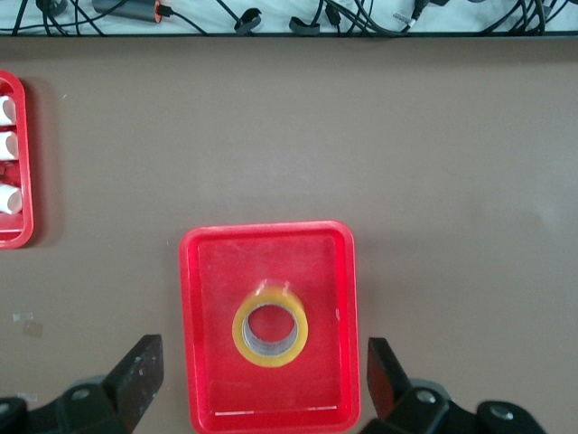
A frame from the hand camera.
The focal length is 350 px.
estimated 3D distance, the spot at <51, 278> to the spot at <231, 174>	33.5 cm
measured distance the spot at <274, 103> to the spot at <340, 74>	11.5 cm
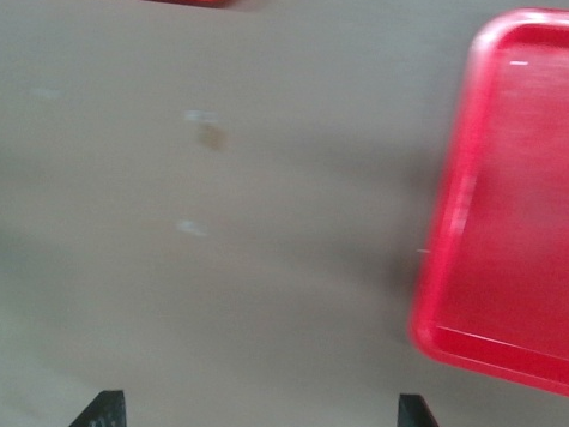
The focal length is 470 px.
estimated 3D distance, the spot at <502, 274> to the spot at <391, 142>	17.1 cm
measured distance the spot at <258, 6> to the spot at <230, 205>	20.9 cm
